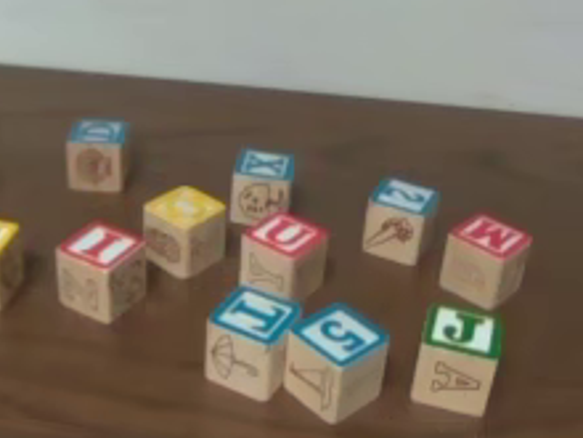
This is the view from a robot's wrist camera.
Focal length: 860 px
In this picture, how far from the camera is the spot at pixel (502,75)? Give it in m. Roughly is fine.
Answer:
Approximately 0.61 m
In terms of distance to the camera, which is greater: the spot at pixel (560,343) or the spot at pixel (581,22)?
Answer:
The spot at pixel (581,22)
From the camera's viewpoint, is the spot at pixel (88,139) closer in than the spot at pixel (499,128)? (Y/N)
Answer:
Y
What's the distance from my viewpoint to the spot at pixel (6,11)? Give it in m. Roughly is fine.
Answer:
Approximately 0.61 m
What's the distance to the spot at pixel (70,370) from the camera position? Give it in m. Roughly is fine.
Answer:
Approximately 0.36 m
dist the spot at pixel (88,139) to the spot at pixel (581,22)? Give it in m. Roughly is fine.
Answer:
Approximately 0.34 m
